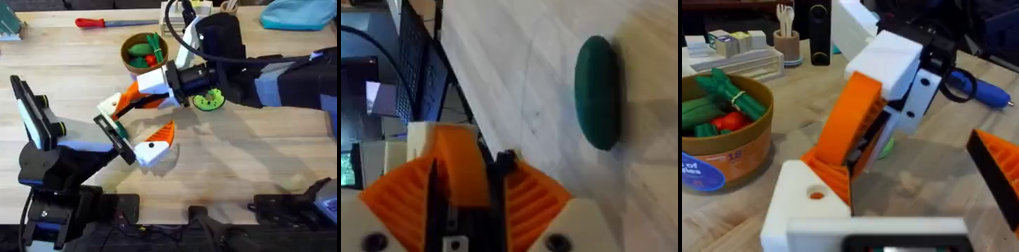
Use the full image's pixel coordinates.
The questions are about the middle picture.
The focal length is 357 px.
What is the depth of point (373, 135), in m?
2.179
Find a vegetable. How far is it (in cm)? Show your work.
Location: (598, 92)
Edges: (598, 35), (598, 149)
Apparent size = 149 − 35 = 114 px
Actual size ≈ 9.0 cm
Depth = focal length × actual size / apparent size = 357 × 9.0 / 114 = 28.2 cm
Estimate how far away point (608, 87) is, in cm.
27.4
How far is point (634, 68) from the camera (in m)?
0.266
